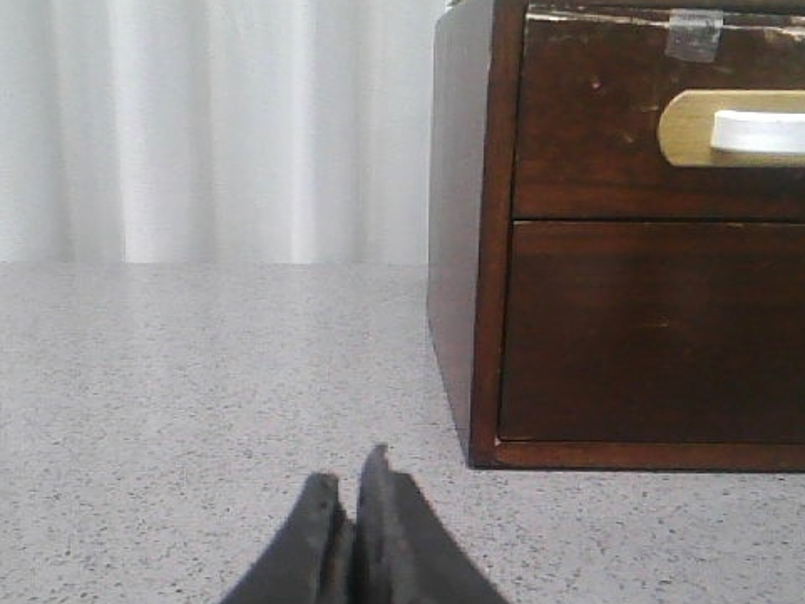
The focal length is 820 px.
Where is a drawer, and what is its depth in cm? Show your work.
Pixel: (656, 332)
Opposite edges: (697, 442), (700, 223)
Size in pixels = √((700 − 697)² + (442 − 223)²) = 219 px
Physical size ≈ 10.0 cm
Depth = focal length × physical size ÷ size in pixels = 820 × 10.0 ÷ 219 = 37.4 cm
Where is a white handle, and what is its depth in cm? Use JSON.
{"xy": [742, 131], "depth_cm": 31.0}
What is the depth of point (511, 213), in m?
0.34
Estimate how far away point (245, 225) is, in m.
0.80
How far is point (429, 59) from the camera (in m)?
0.75
